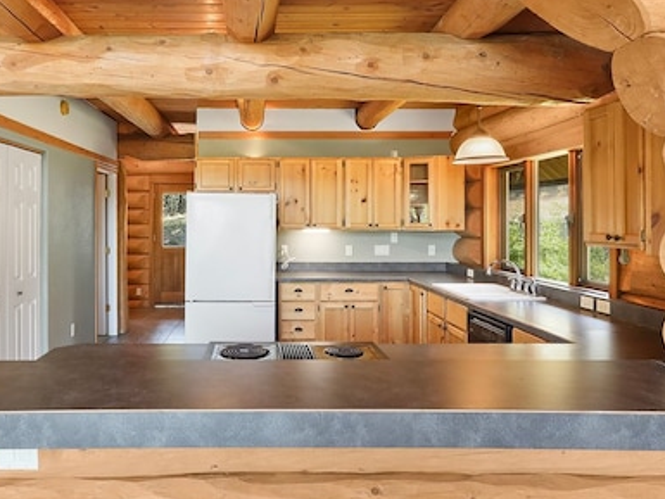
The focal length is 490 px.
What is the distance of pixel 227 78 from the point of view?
7.89 ft

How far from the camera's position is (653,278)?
2.91m

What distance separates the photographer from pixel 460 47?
2.60 metres

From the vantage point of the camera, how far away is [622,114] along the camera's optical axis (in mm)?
2558

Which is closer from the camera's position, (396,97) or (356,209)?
(396,97)

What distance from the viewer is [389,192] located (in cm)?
496

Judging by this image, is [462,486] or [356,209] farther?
[356,209]

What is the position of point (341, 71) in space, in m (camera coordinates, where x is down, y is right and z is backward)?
(-0.90, 0.03, -2.48)

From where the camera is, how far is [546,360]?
172 centimetres

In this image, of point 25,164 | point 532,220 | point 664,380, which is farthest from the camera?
point 532,220

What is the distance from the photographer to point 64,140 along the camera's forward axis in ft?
13.2

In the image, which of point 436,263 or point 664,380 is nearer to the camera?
point 664,380

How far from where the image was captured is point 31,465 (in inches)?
51.8

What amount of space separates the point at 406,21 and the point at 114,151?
13.9 feet

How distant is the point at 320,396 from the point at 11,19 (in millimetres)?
2092

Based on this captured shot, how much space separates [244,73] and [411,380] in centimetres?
173

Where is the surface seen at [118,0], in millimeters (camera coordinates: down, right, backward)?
(-1218, -1046, -2214)

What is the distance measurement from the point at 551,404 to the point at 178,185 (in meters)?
7.32

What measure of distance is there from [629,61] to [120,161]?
18.4ft

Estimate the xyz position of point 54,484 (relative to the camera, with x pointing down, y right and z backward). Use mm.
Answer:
(675, -801, -1356)

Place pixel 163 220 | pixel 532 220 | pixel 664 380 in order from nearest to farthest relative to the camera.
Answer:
pixel 664 380 → pixel 532 220 → pixel 163 220

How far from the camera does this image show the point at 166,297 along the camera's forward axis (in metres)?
7.83

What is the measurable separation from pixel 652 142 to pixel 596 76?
23.4 inches
